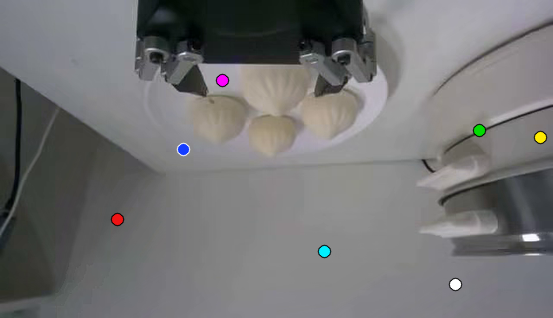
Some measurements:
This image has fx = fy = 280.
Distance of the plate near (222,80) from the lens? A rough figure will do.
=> 0.36m.
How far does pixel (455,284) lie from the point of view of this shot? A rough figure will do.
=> 0.60m.
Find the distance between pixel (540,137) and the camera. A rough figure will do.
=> 0.27m.
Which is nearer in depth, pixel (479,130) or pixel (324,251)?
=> Pixel (479,130).
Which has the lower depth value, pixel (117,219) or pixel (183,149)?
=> Pixel (183,149).
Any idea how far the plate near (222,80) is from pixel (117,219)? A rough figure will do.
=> 0.51m.
